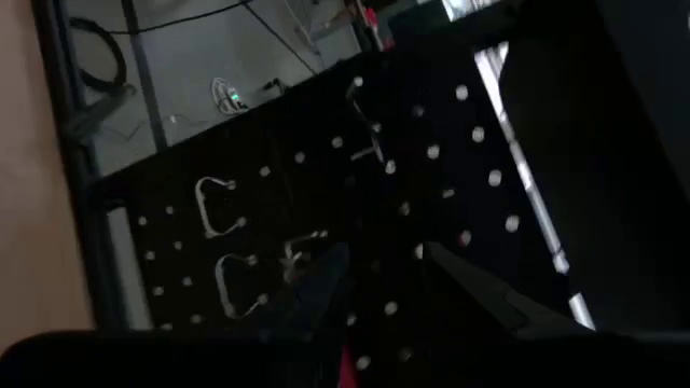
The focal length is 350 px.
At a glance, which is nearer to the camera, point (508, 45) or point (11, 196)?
point (508, 45)

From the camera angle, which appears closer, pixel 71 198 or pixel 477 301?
pixel 477 301

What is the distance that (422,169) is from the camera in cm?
25.1

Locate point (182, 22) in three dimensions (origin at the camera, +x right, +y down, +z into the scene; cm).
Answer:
(-99.2, -104.6, 208.5)

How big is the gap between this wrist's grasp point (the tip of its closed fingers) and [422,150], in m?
0.16

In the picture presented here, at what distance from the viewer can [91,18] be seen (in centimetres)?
145.7

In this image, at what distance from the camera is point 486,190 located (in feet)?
0.78

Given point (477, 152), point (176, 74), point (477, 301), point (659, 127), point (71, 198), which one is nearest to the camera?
point (477, 301)

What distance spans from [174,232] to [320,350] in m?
0.28

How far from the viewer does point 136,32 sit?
5.484ft

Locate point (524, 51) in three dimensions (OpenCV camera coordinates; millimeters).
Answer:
(121, -99, 237)

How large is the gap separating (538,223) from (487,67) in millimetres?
114

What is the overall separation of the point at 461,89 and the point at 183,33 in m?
2.27

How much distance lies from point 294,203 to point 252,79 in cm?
267.6

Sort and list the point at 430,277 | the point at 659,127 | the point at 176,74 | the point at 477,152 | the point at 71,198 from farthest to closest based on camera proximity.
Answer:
the point at 176,74 → the point at 71,198 → the point at 477,152 → the point at 659,127 → the point at 430,277

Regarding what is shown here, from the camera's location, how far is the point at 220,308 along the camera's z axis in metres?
0.29

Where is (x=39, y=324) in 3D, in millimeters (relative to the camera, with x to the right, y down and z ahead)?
(-235, 99, 263)

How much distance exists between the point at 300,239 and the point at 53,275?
20.7 centimetres

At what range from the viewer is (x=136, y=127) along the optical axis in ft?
4.82

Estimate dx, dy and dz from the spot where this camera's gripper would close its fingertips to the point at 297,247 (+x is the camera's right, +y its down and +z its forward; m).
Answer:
(-0.049, 0.022, 0.162)

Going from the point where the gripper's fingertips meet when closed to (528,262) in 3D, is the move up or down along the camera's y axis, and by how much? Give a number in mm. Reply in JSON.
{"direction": "down", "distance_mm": 25}

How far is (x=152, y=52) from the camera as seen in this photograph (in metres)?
1.73

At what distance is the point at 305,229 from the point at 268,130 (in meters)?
0.09

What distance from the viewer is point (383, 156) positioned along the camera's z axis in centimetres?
26.0

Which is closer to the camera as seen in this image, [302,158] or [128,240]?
[302,158]

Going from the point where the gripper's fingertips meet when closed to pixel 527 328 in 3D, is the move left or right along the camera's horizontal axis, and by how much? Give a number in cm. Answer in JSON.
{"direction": "right", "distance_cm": 1.9}

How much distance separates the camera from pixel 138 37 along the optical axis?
1.68 m
